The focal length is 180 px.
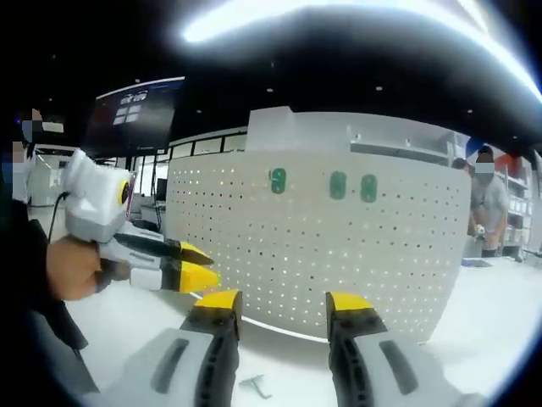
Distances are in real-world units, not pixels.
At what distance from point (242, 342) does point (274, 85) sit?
292.2 cm

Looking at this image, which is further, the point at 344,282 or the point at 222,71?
the point at 222,71

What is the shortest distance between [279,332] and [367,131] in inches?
114.51

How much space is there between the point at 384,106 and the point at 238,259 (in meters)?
2.985

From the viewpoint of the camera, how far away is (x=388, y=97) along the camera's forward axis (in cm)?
192.2

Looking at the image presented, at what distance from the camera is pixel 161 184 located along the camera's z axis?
7.649ft

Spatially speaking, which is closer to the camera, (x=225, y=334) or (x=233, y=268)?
(x=225, y=334)

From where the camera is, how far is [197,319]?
72 millimetres

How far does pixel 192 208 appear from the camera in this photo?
39.3cm

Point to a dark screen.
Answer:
(135, 114)

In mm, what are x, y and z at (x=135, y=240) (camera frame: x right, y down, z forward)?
(-158, 35, 144)

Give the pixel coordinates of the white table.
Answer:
[135, 322]

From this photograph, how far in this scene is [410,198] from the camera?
23.5 cm

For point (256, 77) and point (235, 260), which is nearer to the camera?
point (235, 260)

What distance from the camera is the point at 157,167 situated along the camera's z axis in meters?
4.415

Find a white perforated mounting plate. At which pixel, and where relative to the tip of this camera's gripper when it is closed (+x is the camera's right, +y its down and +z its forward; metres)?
[339,246], offset (0.084, 0.008, 0.152)

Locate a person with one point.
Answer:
(484, 203)

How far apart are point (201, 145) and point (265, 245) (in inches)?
179.95

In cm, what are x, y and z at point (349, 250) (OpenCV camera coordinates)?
(11.2, 7.0, 27.4)

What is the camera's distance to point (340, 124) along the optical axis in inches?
101.04

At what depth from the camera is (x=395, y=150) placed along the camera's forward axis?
1.927m
